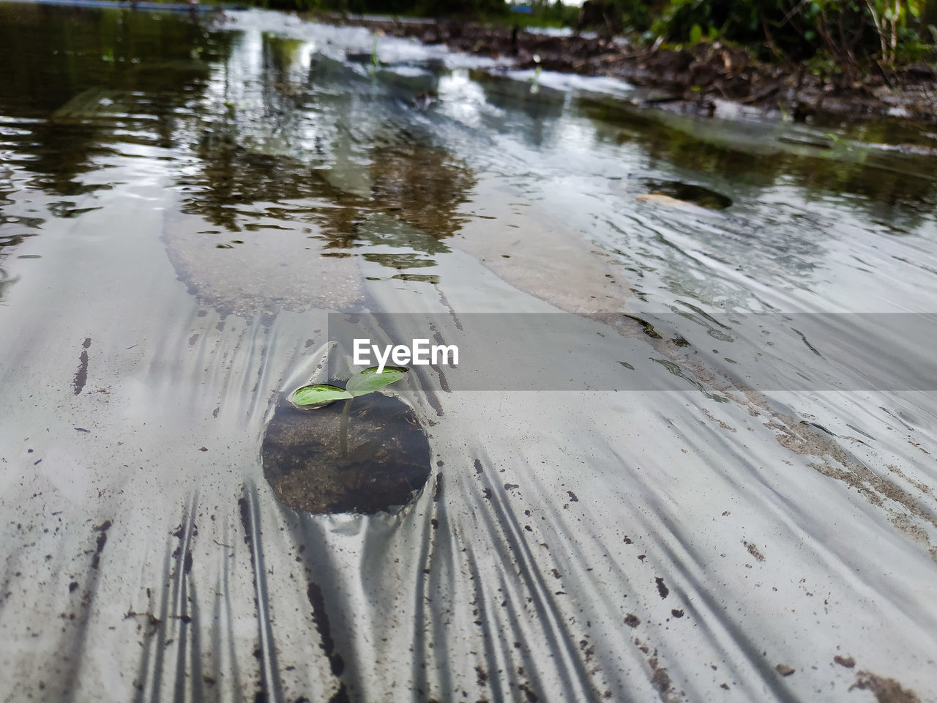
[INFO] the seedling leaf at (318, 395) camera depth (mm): 337
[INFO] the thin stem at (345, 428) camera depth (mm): 333
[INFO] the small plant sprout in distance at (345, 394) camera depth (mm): 328
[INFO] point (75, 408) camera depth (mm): 342
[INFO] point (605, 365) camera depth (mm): 417
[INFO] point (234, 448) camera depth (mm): 330
